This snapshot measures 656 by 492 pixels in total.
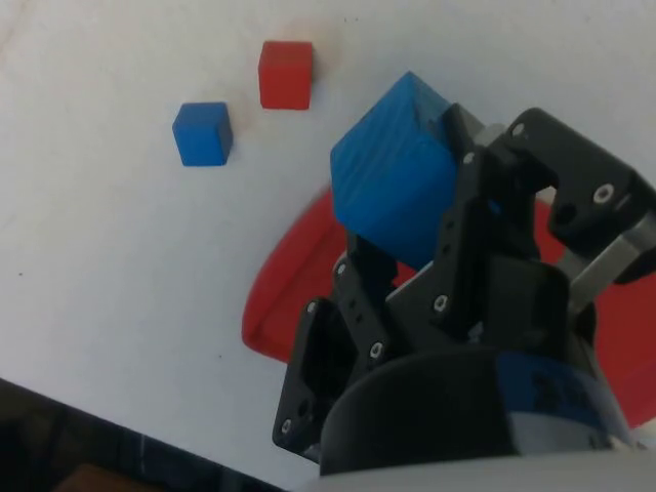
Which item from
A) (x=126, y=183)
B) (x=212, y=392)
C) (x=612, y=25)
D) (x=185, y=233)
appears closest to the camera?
(x=612, y=25)

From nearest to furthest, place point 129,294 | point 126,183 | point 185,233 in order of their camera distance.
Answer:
1. point 126,183
2. point 185,233
3. point 129,294

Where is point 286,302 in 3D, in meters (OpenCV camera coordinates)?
(-0.037, 0.039, 0.523)

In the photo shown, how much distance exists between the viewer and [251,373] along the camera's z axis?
60.3 cm

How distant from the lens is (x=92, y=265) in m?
0.508

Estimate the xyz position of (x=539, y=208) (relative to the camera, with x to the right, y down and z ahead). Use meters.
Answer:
(0.148, -0.034, 0.444)

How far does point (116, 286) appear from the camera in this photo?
52.5 cm

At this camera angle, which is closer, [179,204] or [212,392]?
[179,204]

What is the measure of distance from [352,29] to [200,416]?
0.447 metres

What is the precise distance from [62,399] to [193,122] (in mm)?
398

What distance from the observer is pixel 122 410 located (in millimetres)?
656

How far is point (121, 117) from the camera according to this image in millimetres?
410

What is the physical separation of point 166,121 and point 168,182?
0.051m

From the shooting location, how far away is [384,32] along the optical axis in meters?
0.364

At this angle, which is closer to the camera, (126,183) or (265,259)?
(126,183)

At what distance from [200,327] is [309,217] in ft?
0.622

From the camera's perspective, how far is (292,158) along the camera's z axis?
1.403 feet

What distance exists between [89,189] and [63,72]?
9.1cm

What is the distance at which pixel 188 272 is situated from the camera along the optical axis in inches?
20.02

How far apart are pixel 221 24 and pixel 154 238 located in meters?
0.185

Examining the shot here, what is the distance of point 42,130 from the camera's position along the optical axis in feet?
1.379

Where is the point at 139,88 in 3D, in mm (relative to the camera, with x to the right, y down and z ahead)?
(-120, -106, 395)

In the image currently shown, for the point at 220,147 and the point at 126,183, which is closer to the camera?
the point at 220,147
